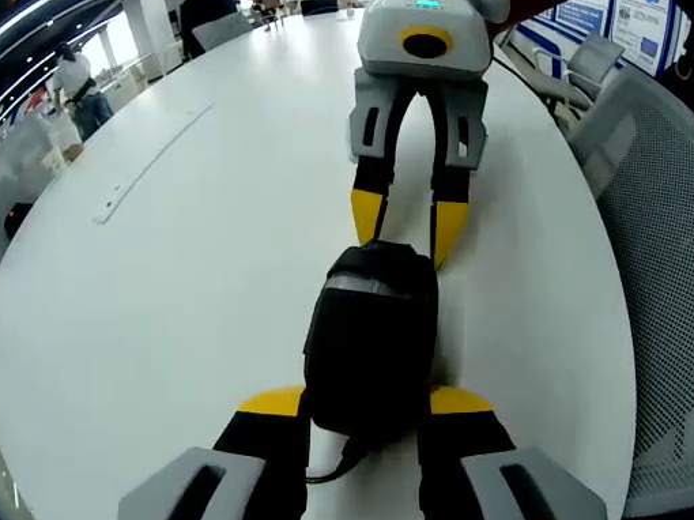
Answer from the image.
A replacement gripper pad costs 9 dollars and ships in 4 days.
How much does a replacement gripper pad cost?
9 dollars
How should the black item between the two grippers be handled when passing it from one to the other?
Let one grip firmly before the other releases
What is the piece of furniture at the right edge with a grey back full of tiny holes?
A mesh-backed chair
Roughly how far is the tape measure at [373, 345] from point [215, 347] in the actual scene? [cm] Just the number.
13.9
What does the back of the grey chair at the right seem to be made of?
Mesh fabric
